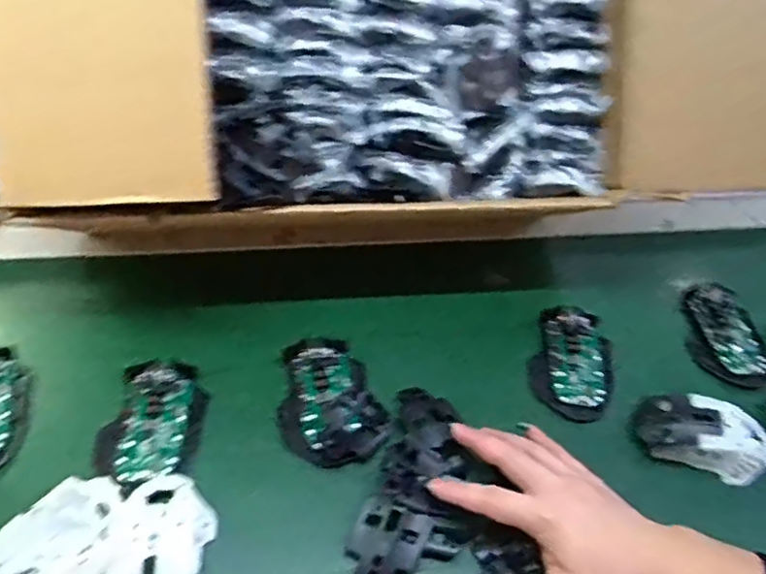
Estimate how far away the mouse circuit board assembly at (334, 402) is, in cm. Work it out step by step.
Edge pixels: (332, 338), (332, 468)
Physical span ≈ 11.0 cm
Span in the image = 468 - 338 = 130 px
Focal length ≈ 640 px
Distance from the camera = focal length · physical span / span in the image = 640 · 11.0 / 130 = 54.2 cm
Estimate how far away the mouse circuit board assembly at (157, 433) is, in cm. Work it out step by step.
Edge pixels: (184, 362), (126, 492)
Physical span ≈ 11.2 cm
Span in the image = √((184 - 126)² + (492 - 362)²) = 142 px
Distance from the camera = focal length · physical span / span in the image = 640 · 11.2 / 142 = 50.5 cm
